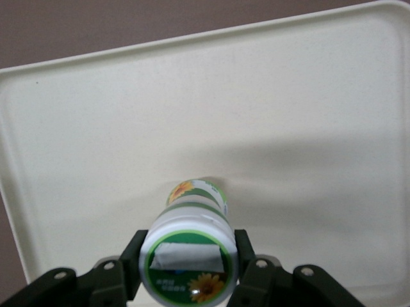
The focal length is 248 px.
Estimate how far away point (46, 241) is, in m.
0.251
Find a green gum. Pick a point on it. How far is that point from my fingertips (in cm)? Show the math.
Where the fingertips would meet: pixel (192, 238), depth ≈ 15.5 cm
Green gum: pixel (191, 220), depth ≈ 12.7 cm
Forward = object depth - fingertip depth = 12.7 - 15.5 = -2.8 cm
Right of the fingertips ≈ 0.1 cm
Down from the fingertips ≈ -1.9 cm
Distance = √(forward² + right² + down²) = √((-2.8)² + 0.1² + (-1.9)²) = 3.4 cm
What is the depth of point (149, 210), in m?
0.238
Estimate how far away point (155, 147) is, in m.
0.228
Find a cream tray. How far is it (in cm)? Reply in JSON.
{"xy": [96, 128], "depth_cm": 22.8}
